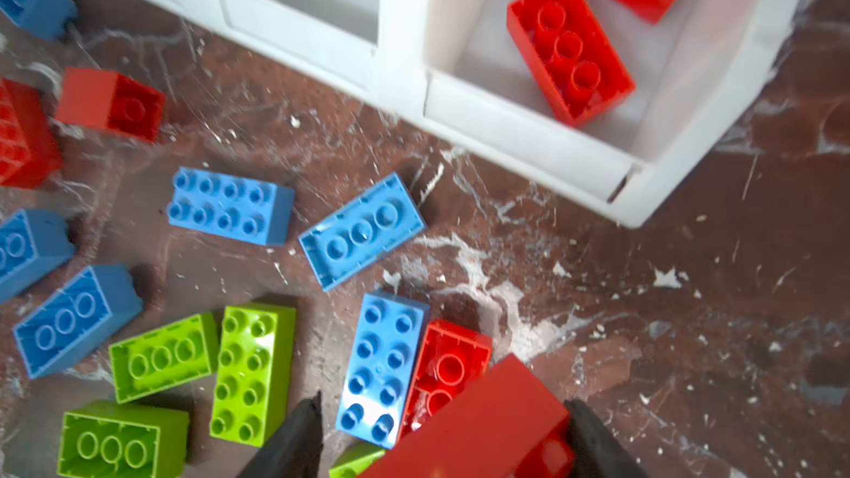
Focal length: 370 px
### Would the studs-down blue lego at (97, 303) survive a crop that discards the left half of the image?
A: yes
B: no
B

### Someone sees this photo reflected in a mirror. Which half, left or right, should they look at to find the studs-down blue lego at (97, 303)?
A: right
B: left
A

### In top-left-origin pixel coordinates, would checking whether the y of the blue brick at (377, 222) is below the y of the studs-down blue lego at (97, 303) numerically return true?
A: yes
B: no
A

